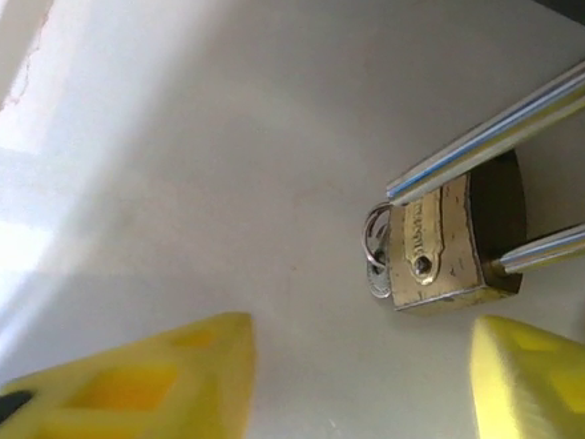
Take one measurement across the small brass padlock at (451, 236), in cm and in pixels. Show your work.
Actual span ~ 2.8 cm
Edges: (386, 251), (526, 220)
Span in pixels = sqrt((526 - 386)**2 + (251 - 220)**2) = 143 px
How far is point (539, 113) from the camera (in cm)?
6.1
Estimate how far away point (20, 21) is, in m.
0.28
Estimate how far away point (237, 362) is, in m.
0.08
